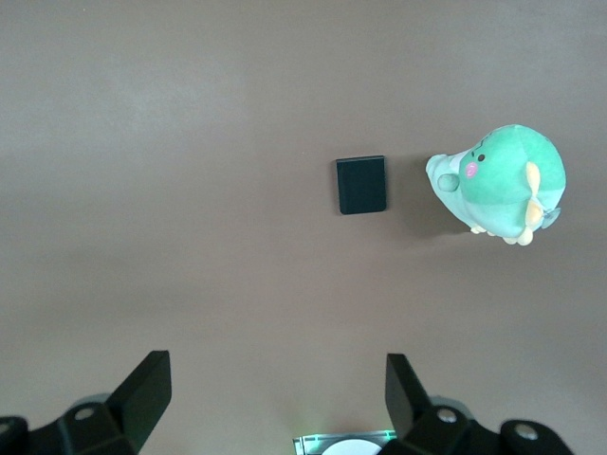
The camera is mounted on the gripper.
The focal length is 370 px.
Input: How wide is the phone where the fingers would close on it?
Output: Around 73 millimetres across.
